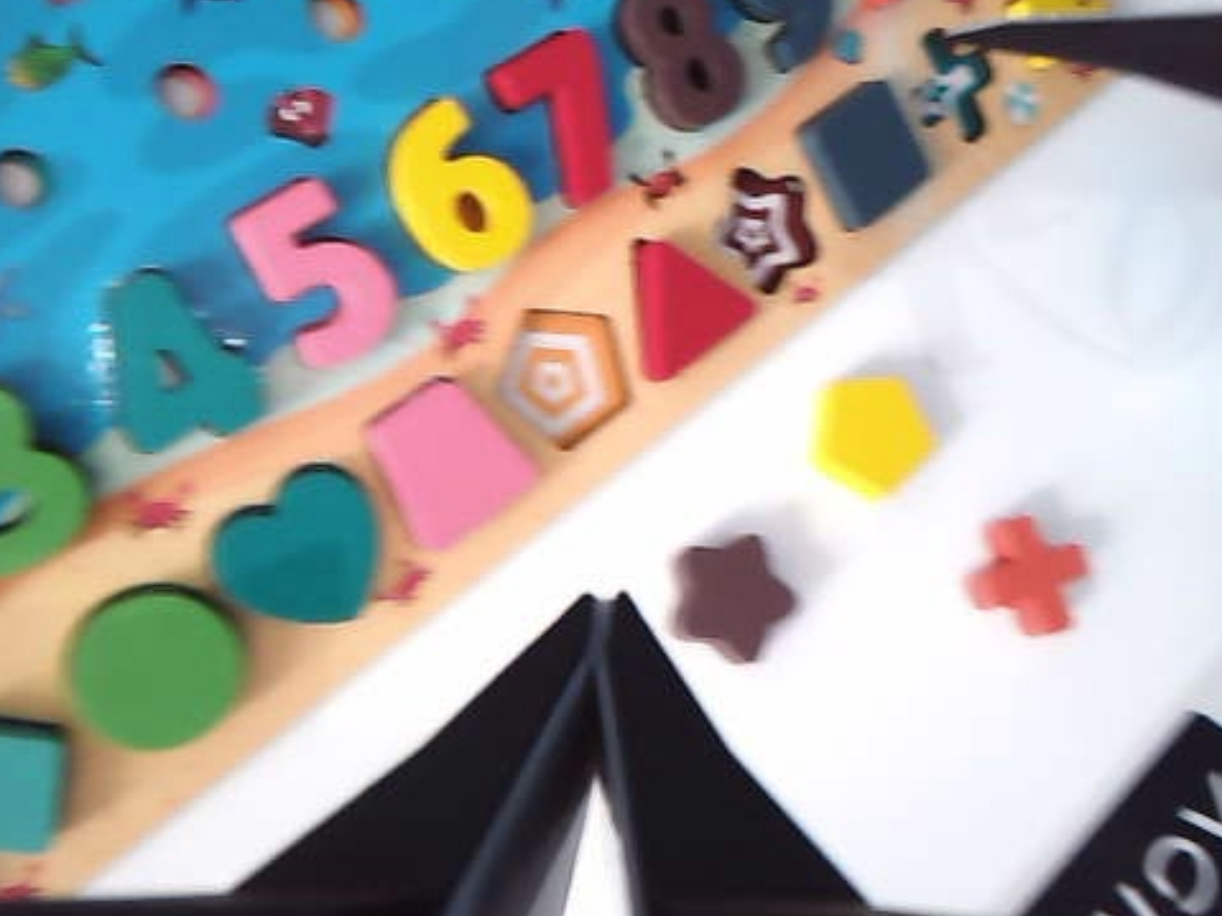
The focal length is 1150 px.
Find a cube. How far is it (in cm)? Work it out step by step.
Pixel: (866, 149)
Endpoints: (838, 101), (894, 207)
Size in the image = sqrt((894 - 838)**2 + (207 - 101)**2) = 120 px
True size ~ 2.9 cm
Distance = focal length * true size / size in the image = 1150 * 2.9 / 120 = 27.8 cm
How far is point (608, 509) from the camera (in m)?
0.253
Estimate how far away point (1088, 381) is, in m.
0.311
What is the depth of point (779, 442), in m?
0.271
